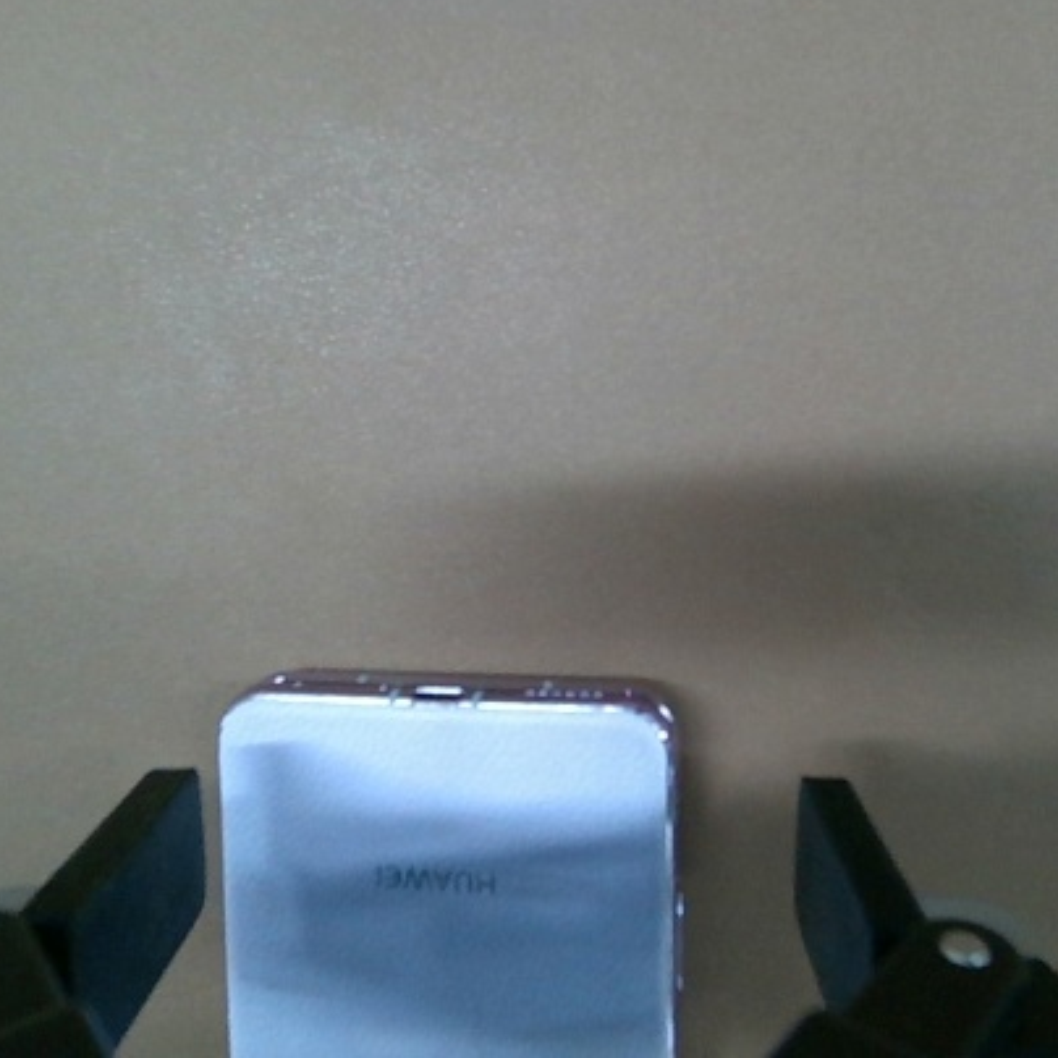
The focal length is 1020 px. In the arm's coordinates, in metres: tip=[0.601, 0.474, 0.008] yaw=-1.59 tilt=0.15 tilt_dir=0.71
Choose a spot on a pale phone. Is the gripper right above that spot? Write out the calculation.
Pale phone: pixel (446, 878)
Where the gripper would land: (510, 802)
Error right in the image ≈ -0.011 m
Error up in the image ≈ -0.012 m
Image right, in the arm's axes = (cos(yaw), sin(yaw)) = (cos(-1.59), sin(-1.59)) = (-0.019, -1.000)
Image up, in the arm's axes = (-sin(yaw), cos(yaw)) = (1.000, -0.019)
Move = error right × image right + error up × image up = -0.011 × (-0.019, -1.000) + (-0.012) × (1.000, -0.019) = (-0.012, 0.011) m
Goal = tip + move = (0.601, 0.474) + (-0.012, 0.011) = (0.589, 0.485) m
Length of the move = √((-0.012)² + 0.011²) = 0.016 m
Lined up (within 0.02 m)? 0.016 < 0.02, so yes
